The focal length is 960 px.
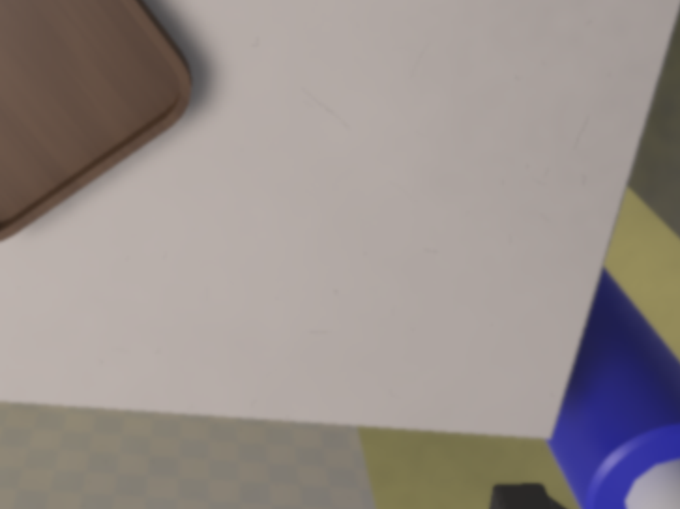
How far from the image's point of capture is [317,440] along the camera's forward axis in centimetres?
99.8

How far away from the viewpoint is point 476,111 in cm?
42.3

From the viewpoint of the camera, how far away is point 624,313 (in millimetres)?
592

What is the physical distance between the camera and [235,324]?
458mm

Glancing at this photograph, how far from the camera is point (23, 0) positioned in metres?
0.372

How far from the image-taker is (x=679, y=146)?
82.6cm

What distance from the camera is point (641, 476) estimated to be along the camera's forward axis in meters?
0.504

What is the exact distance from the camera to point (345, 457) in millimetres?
982
